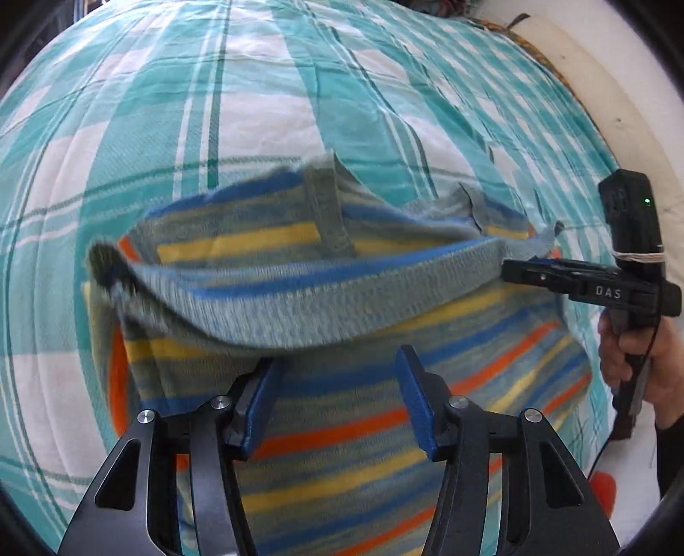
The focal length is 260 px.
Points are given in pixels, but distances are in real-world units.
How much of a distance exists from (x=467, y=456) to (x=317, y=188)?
0.131m

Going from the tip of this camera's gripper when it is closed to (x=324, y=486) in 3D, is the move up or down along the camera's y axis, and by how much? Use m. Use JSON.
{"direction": "down", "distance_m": 0.066}

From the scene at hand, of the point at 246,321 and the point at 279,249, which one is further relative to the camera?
the point at 279,249

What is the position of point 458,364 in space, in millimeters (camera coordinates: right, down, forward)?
(77, 51, 151)

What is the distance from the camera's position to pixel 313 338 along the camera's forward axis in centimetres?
11.0

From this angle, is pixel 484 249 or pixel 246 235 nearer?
pixel 246 235

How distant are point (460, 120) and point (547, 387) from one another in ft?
1.115

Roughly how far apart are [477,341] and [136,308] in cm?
19.9

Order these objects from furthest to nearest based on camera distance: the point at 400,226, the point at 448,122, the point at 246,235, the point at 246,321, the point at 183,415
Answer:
the point at 448,122
the point at 400,226
the point at 246,235
the point at 246,321
the point at 183,415

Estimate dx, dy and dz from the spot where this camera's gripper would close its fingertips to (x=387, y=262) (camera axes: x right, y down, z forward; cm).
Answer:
(2.5, -4.5, 0.4)

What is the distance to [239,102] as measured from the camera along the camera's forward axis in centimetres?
15.6

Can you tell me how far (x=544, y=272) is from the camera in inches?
6.21

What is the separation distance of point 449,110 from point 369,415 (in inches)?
14.39

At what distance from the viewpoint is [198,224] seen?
0.119m

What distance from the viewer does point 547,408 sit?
0.577 feet

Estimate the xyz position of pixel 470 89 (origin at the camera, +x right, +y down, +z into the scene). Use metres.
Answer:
(0.290, -0.425, 0.407)

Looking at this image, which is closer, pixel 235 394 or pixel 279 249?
pixel 235 394

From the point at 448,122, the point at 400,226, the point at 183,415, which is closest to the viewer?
the point at 183,415

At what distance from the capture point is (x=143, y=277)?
87mm

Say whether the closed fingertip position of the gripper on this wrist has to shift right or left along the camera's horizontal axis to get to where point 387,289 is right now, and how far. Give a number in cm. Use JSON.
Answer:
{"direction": "right", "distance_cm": 2.5}

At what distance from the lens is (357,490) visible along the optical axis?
10.6cm

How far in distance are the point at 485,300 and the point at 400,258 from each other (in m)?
0.089

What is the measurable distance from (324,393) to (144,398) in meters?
0.086

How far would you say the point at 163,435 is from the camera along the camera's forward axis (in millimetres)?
60

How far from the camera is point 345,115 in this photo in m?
0.189

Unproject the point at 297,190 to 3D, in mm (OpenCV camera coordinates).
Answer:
(-21, -48, 130)

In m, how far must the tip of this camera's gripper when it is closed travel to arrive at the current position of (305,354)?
0.017
